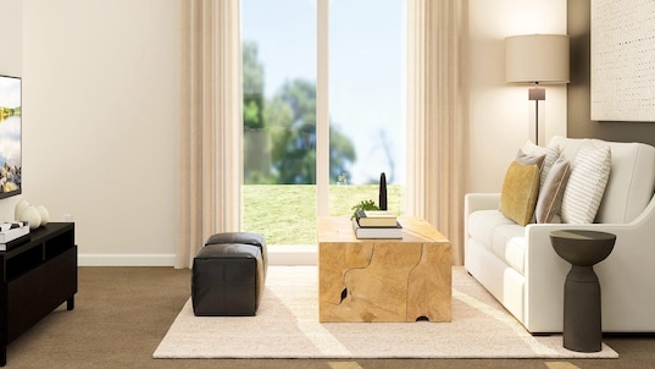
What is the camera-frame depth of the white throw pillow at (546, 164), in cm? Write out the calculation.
Edge pixels: (525, 143), (548, 174)
Actual size across the line of sight ≈ 26.3 cm
Apparent size = sqrt((548 - 525)^2 + (174 - 143)^2) = 39 px
Focal length ≈ 720 px
Depth = focal length * actual size / apparent size = 720 * 26.3 / 39 = 485.5 cm
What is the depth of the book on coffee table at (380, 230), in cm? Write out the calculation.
Edge pixels: (353, 229), (402, 229)
Actual size across the line of sight ≈ 29.4 cm
Apparent size = 402 - 353 = 49 px
Depth = focal length * actual size / apparent size = 720 * 29.4 / 49 = 432.0 cm
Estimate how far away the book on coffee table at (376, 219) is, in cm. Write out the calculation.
Edge pixels: (354, 219), (397, 219)
Actual size across the line of sight ≈ 25.4 cm
Apparent size = 397 - 354 = 43 px
Depth = focal length * actual size / apparent size = 720 * 25.4 / 43 = 425.3 cm
